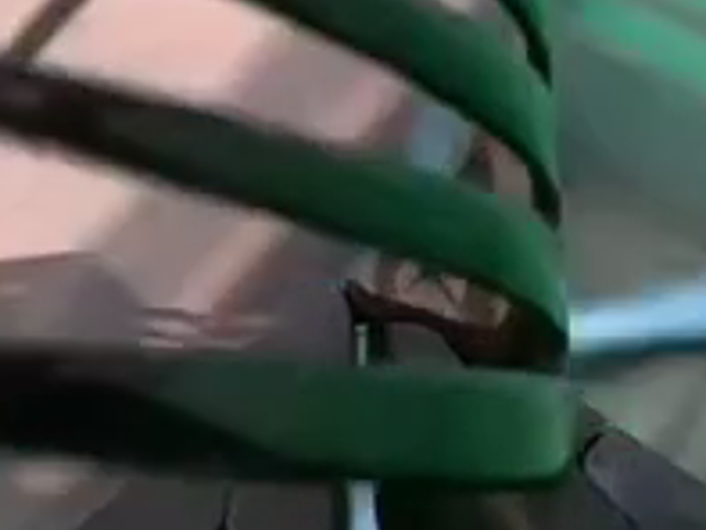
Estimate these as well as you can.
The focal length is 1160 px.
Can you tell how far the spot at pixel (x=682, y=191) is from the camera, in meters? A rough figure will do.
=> Roughly 0.32 meters.
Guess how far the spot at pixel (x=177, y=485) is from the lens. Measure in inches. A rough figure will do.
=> 3 inches.
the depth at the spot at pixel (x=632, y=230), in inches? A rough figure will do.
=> 13 inches from the camera.
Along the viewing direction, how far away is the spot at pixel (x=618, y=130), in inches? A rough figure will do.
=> About 13 inches from the camera.
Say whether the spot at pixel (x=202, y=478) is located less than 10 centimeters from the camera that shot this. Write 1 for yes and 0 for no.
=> 1
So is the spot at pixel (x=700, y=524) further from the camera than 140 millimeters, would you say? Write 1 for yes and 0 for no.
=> 0
